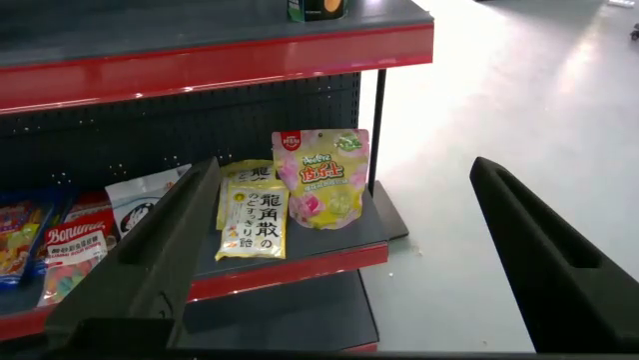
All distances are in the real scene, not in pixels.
* **point (525, 129) to point (487, 148) dist:** 0.3 metres
* **nearest to cam (point (415, 23)|point (525, 129)):** Point (415, 23)
* **farther one between point (487, 148) and point (342, 252):** Point (487, 148)
